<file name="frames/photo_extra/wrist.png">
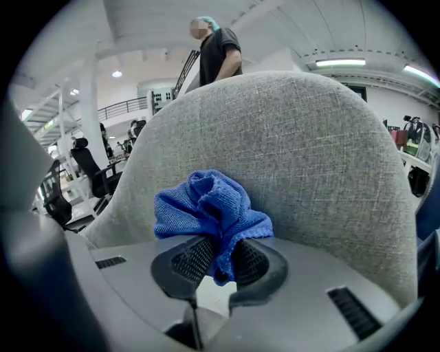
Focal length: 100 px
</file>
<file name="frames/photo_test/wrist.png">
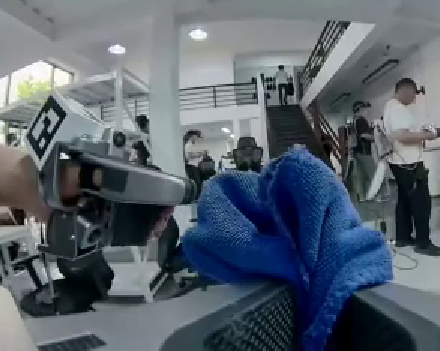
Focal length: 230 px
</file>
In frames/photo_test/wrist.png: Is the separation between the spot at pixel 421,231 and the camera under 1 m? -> No.
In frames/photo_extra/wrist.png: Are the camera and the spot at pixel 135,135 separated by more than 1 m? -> Yes.
